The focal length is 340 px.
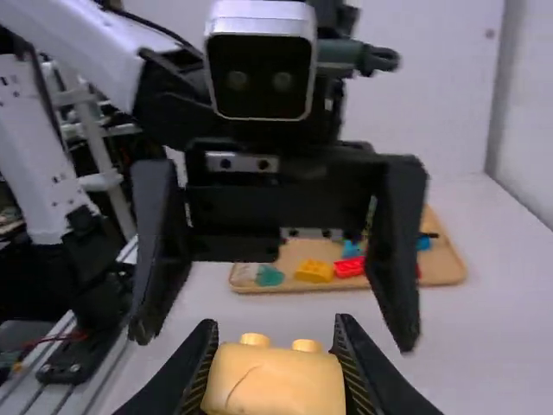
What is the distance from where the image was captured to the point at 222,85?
0.126 meters

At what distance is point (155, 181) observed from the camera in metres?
0.151

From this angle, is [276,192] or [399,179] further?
[276,192]

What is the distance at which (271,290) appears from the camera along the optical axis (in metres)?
0.544

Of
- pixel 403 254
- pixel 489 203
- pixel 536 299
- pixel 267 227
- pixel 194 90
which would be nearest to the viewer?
pixel 403 254

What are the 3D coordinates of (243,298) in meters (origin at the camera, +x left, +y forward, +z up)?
(0.055, 0.546, -0.140)

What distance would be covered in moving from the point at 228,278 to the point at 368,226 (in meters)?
0.421

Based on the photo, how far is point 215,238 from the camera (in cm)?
19.0

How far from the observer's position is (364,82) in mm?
750

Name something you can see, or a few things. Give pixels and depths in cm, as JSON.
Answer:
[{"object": "yellow block", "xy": [275, 381], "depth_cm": 7.6}]

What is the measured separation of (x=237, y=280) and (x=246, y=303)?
0.044 m

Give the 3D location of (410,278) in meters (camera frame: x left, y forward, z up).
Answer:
(-0.052, 0.131, -0.026)

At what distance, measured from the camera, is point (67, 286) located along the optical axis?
40.8cm

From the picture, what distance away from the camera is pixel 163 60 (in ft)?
0.773

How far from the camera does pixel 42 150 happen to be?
0.358m

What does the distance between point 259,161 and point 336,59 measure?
60mm

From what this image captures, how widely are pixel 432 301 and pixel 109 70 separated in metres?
0.476
